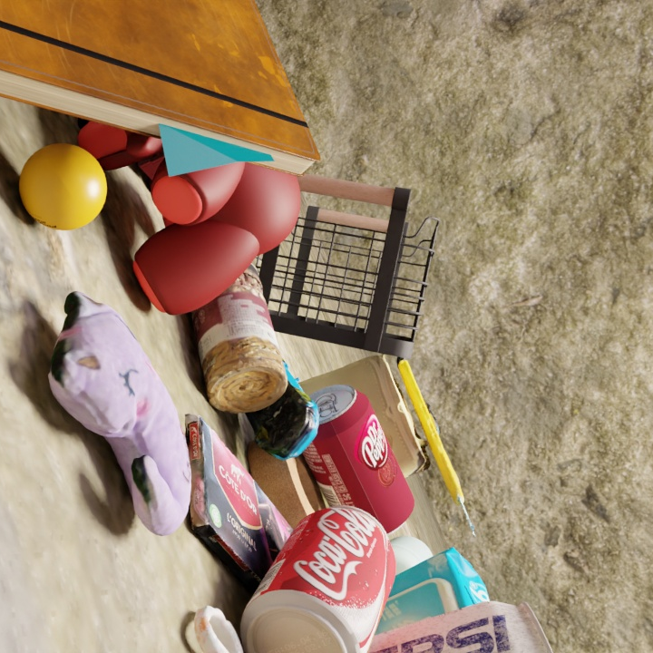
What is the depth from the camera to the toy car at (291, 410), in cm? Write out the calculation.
Edges: (305, 392), (262, 449)
Real span across the line of sight ≈ 5.1 cm
Apparent span = √((305 - 262)² + (449 - 392)²) = 71 px
Focal length ≈ 830 px
Depth = focal length · real span / apparent span = 830 · 5.1 / 71 = 59.6 cm
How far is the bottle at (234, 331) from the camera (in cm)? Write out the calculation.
Edges: (240, 275), (268, 406)
Real span across the line of sight ≈ 9.5 cm
Apparent span = √((268 - 240)² + (406 - 275)²) = 134 px
Depth = focal length · real span / apparent span = 830 · 9.5 / 134 = 58.8 cm
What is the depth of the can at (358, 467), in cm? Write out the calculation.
Edges: (316, 391), (387, 532)
Real span across the line of sight ≈ 12.2 cm
Apparent span = √((387 - 316)² + (532 - 391)²) = 158 px
Depth = focal length · real span / apparent span = 830 · 12.2 / 158 = 64.1 cm
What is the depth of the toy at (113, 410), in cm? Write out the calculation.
Edges: (65, 320), (190, 501)
Real span across the line of sight ≈ 9.3 cm
Apparent span = √((190 - 65)² + (501 - 320)²) = 220 px
Depth = focal length · real span / apparent span = 830 · 9.3 / 220 = 35.1 cm
